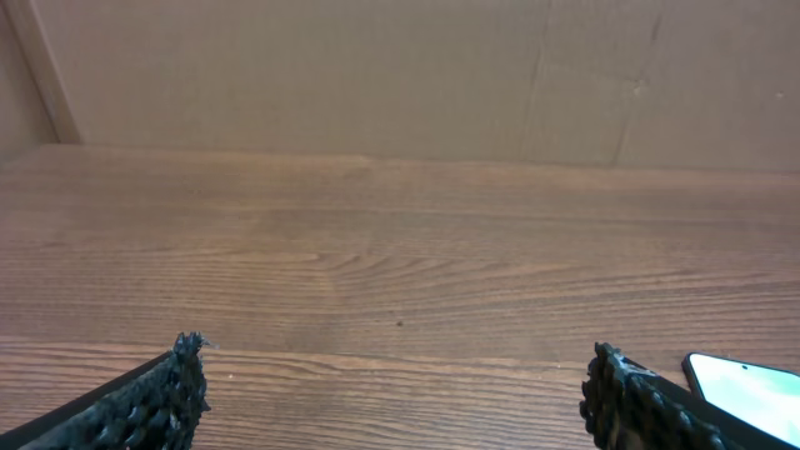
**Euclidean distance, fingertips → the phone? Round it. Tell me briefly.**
Right now, the phone is 0.31 m from the gripper tips.

